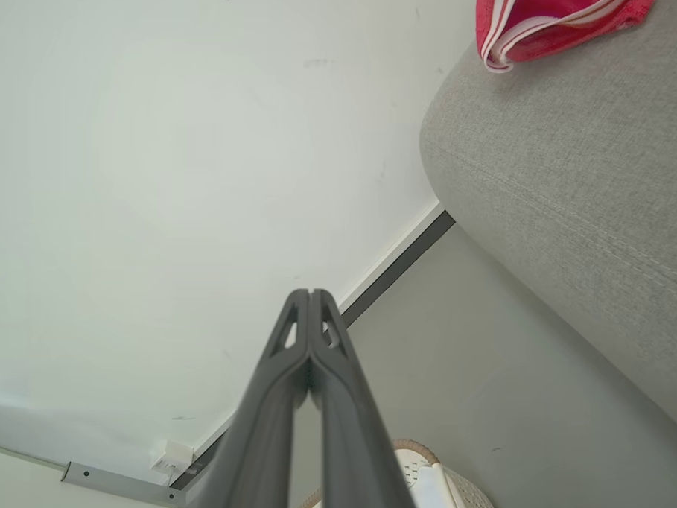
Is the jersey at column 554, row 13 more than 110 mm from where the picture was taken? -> Yep.
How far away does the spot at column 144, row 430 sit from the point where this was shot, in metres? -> 0.959 m.
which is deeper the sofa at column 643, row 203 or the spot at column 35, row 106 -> The spot at column 35, row 106.
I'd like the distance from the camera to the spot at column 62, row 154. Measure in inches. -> 23.7 in.
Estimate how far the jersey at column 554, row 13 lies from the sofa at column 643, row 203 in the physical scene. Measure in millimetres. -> 140 mm.
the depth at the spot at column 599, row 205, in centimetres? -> 22.0 cm.
